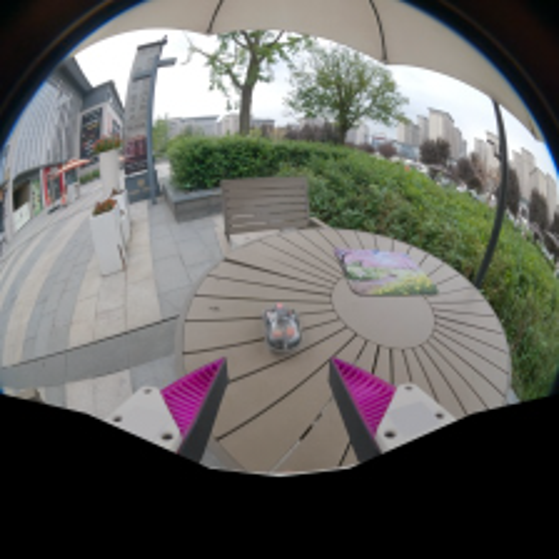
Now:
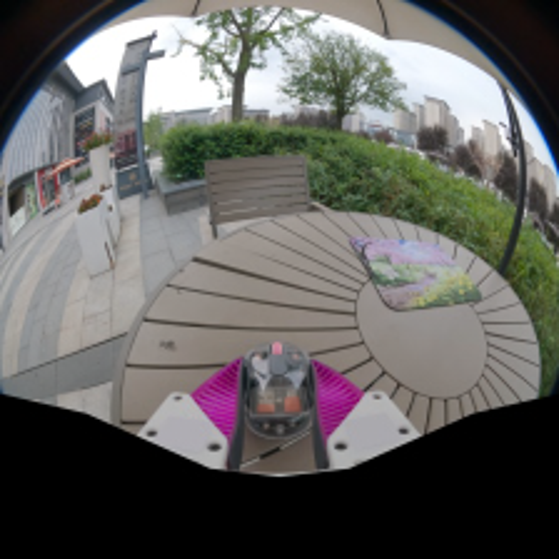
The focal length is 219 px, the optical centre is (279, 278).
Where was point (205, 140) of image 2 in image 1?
[214, 153]
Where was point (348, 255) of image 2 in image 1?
[331, 261]
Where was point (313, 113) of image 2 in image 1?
[318, 125]
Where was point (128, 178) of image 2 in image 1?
[137, 183]
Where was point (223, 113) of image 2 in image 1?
[229, 122]
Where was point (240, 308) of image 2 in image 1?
[260, 289]
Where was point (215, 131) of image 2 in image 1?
[224, 143]
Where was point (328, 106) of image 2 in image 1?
[332, 119]
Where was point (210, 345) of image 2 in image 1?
[242, 308]
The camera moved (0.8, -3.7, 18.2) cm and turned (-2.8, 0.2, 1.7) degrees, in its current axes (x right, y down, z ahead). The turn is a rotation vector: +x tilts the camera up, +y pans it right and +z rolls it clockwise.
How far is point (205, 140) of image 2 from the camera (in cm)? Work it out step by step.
In image 1: (214, 153)
Lens distortion: too large to triangulate
Estimated depth ~ 262.1 cm
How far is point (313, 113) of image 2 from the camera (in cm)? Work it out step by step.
In image 1: (318, 125)
Lens distortion: too large to triangulate
Estimated depth ~ 471.6 cm
